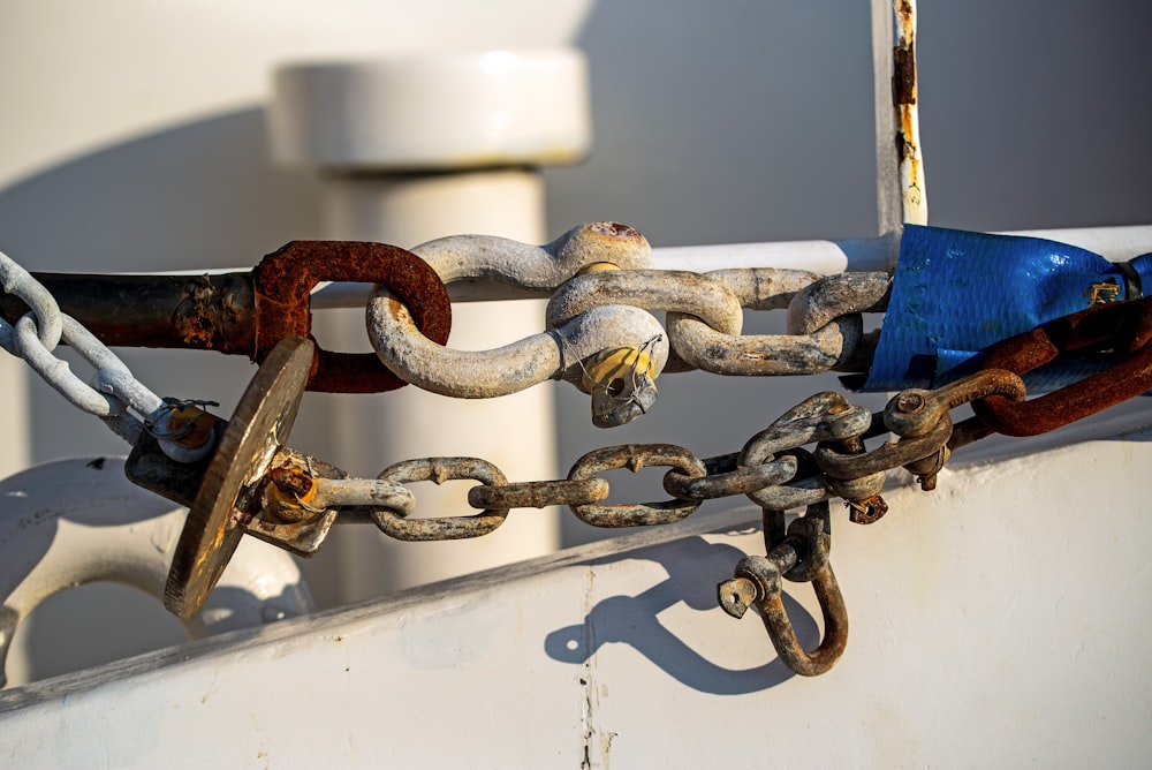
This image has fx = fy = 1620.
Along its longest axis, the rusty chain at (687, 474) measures 0.521 m.
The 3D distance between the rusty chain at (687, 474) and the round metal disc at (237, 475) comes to 0.301 m.
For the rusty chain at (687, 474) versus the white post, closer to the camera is the rusty chain.
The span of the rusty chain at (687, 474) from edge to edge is 0.047 m.
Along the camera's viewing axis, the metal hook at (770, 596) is 1.144 m out.
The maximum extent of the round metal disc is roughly 0.193 m.
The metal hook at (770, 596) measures 0.088 m across.
